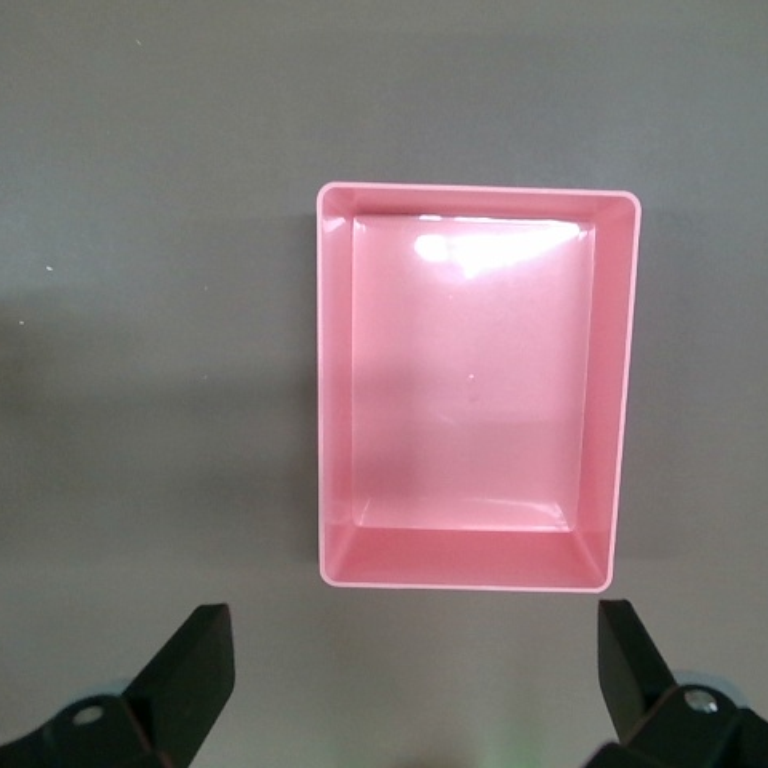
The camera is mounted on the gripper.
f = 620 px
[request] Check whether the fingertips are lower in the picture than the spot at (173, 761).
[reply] no
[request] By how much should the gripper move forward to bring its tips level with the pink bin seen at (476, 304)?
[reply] approx. 416 millimeters
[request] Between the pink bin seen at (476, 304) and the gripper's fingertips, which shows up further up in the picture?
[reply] the pink bin seen at (476, 304)
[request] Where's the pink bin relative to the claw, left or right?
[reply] right
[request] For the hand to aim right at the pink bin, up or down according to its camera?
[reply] up
